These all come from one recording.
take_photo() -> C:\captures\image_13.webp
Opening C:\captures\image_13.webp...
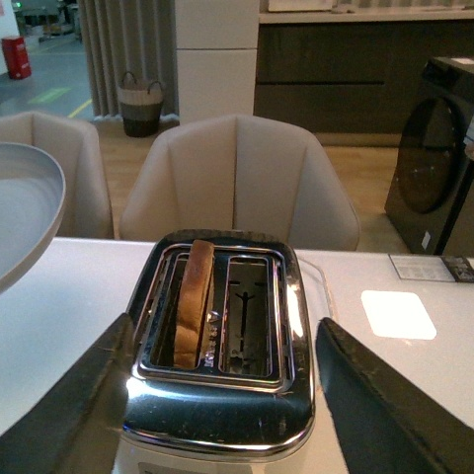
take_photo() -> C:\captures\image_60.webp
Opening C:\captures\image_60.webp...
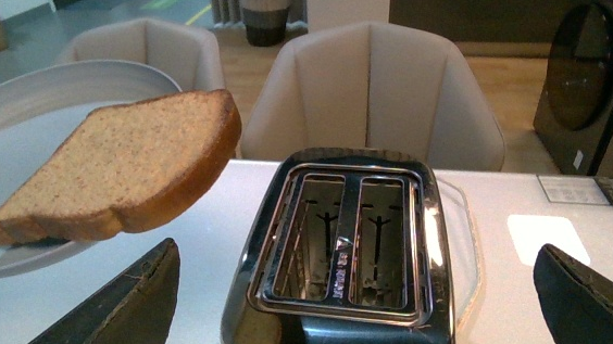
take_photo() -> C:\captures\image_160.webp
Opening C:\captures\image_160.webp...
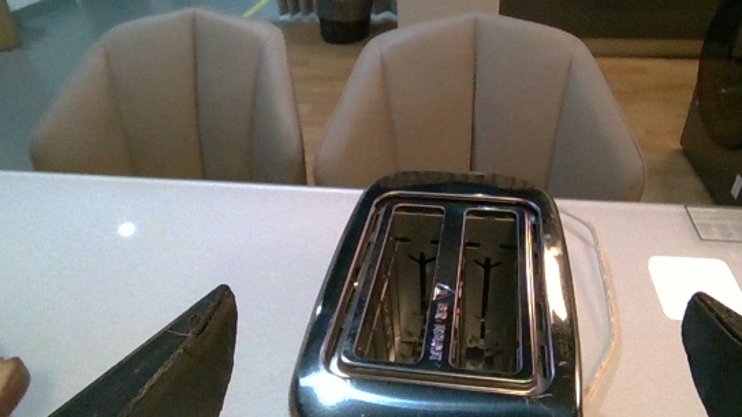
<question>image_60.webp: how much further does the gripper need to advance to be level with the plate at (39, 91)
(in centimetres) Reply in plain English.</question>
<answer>Roughly 25.6 centimetres.</answer>
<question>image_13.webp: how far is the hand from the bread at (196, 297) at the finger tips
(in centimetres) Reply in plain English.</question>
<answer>Close to 20.9 centimetres.</answer>
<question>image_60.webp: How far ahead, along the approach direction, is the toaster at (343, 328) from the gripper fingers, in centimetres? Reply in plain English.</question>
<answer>Roughly 10.5 centimetres ahead of the tips.</answer>
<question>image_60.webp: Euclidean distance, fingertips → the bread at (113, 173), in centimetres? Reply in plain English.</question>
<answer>Distance is 18.4 centimetres.</answer>
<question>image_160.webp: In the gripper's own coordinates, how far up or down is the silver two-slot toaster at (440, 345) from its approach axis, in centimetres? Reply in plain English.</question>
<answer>About 15.3 centimetres down.</answer>
